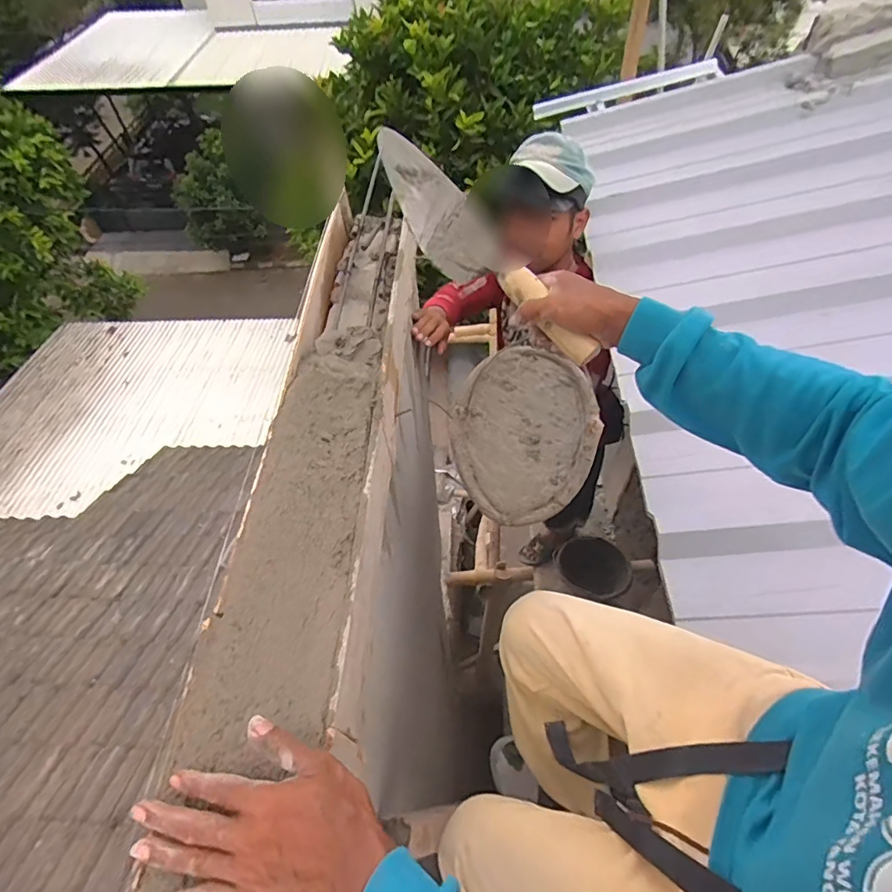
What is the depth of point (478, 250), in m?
0.513
